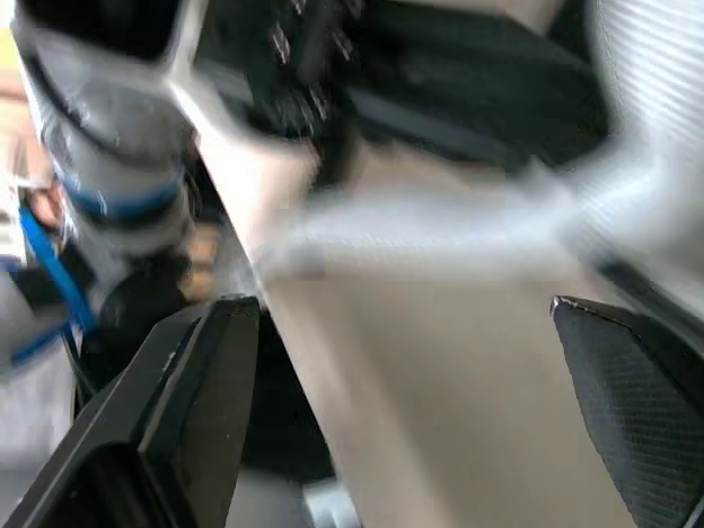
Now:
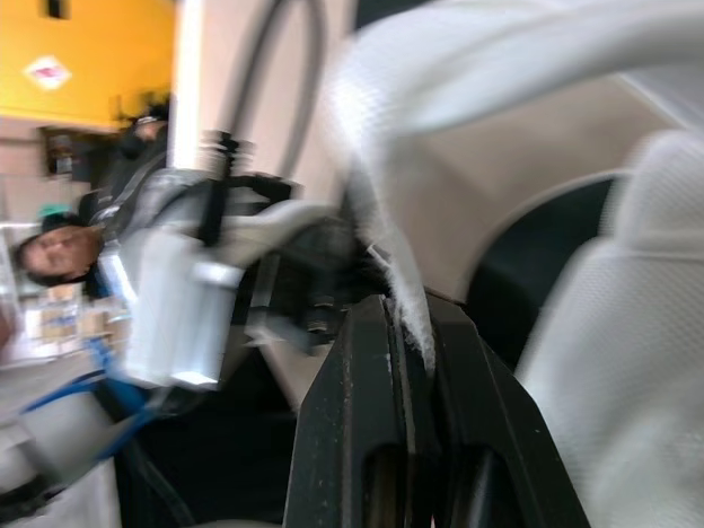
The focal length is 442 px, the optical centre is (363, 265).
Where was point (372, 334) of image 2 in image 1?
on the gripper
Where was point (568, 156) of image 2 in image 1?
out of view
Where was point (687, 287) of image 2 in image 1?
out of view
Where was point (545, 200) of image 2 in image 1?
out of view
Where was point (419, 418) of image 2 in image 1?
on the gripper
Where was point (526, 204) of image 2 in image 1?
out of view
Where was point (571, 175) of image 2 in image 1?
out of view
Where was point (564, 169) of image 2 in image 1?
out of view
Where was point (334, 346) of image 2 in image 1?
on the gripper
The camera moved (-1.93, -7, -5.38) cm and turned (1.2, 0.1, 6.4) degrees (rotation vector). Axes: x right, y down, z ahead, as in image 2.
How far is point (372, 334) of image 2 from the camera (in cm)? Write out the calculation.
Match in image 1: it moves with the camera, so can't triangulate
Depth by eye ≈ 7.0 cm
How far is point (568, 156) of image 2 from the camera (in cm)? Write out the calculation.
Match in image 1: out of view, so can't triangulate
Depth by eye ≈ 16.7 cm
